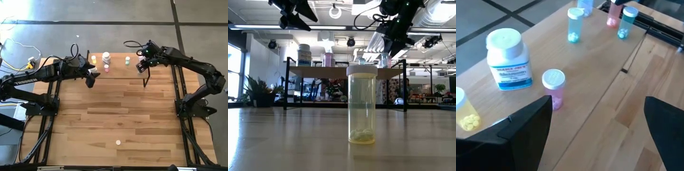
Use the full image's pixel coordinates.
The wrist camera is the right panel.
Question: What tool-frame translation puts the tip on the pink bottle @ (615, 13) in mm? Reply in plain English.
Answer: 54 millimetres to the right, 47 millimetres up and 322 millimetres forward in the hand's frame.

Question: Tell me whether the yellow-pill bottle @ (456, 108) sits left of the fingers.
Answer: Yep.

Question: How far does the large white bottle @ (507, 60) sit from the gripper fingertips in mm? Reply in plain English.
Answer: I estimate 154 millimetres.

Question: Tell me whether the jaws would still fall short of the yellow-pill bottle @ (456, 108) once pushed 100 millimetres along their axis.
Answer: Nope.

